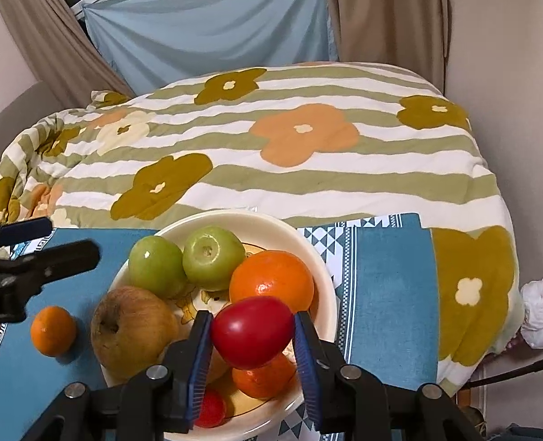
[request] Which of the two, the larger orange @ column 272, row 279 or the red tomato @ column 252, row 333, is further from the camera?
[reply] The larger orange
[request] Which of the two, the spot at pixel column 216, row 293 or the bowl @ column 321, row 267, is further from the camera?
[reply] The spot at pixel column 216, row 293
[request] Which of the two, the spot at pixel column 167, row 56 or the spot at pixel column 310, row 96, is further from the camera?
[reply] The spot at pixel column 167, row 56
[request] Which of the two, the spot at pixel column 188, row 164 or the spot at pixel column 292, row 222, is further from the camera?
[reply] The spot at pixel column 188, row 164
